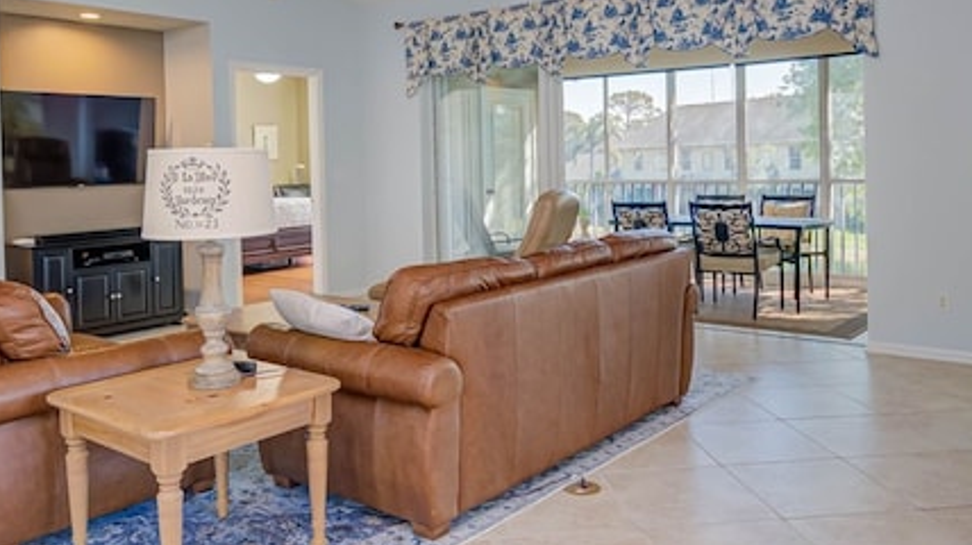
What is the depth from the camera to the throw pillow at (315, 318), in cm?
293.8
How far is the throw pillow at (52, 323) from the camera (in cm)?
277.1
